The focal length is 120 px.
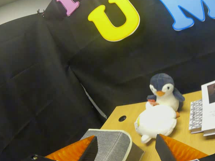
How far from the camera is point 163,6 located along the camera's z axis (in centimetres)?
42.0

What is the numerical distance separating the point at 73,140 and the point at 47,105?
0.44 metres

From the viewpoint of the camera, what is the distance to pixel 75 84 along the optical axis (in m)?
1.17

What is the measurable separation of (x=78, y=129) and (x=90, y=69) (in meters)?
0.66

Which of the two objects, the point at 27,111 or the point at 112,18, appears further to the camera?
the point at 27,111

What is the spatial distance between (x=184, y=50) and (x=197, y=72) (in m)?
0.15

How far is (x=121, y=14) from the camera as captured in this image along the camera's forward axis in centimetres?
57.5

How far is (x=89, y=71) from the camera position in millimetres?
1003

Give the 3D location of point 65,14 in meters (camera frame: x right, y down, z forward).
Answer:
(-0.394, -0.672, 0.852)

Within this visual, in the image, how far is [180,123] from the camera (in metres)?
0.42

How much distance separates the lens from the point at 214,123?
0.23 meters

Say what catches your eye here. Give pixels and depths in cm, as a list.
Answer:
- grey fabric storage box (112, 160): 28.0 cm
- plush penguin (165, 93): 43.2 cm
- white plush toy (156, 121): 40.5 cm

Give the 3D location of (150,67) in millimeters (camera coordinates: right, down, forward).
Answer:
(240, -87, 642)

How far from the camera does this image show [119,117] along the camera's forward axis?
768mm

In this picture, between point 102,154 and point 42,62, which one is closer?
point 102,154

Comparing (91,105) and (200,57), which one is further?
(91,105)

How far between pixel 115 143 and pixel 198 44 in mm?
585

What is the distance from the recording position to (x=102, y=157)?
0.953 feet
